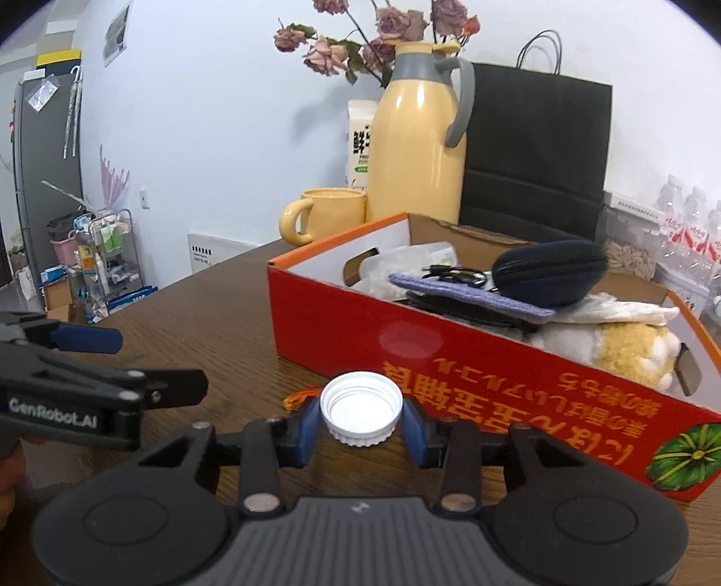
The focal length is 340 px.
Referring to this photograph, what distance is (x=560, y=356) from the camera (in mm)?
130

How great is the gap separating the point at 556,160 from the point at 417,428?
0.509 m

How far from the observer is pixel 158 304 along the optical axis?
31.0cm

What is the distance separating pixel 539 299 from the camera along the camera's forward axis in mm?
162

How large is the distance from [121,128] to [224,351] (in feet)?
5.653

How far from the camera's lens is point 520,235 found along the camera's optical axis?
1.606ft

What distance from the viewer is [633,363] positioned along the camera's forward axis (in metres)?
0.149

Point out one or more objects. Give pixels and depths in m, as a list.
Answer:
- purple cloth [469, 298]: 0.178 m
- plush toy [631, 347]: 0.152 m
- white ribbed bottle cap [362, 409]: 0.142 m
- dark zip case [550, 273]: 0.150 m
- brown wooden table [216, 316]: 0.292 m

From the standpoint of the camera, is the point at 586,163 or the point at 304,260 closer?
the point at 304,260

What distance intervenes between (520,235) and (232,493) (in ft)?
1.726

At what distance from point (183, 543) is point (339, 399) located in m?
0.107

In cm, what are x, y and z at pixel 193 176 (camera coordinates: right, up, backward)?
(-59.5, 52.7, -98.8)

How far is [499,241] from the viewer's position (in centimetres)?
33.1

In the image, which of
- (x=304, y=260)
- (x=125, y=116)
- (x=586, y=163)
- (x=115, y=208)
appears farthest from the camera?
(x=115, y=208)

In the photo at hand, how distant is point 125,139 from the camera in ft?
3.727

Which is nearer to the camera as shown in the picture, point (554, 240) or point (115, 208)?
point (554, 240)

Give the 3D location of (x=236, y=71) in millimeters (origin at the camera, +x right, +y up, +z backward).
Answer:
(-372, 750, -727)

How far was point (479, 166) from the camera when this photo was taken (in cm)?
48.4
